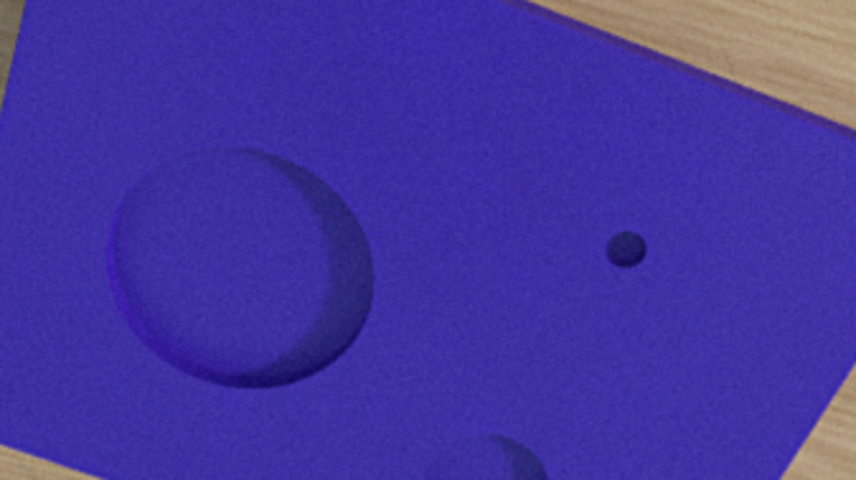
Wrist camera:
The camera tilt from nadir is 26°.
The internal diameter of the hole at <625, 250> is 0.008 m.
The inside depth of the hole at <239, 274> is 0.004 m.
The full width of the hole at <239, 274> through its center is 0.052 m.
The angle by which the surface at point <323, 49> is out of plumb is 90°.
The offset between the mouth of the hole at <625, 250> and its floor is 0.003 m.
